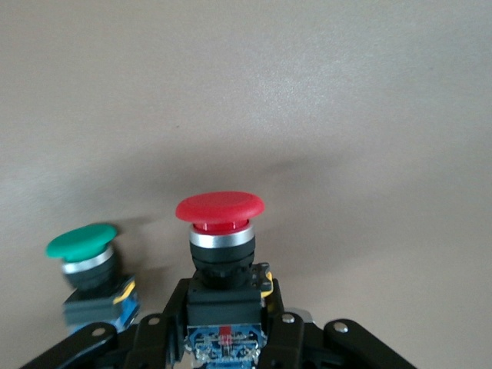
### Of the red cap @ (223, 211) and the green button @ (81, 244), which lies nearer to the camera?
The red cap.

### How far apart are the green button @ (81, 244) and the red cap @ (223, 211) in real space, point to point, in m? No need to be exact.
0.11 meters.

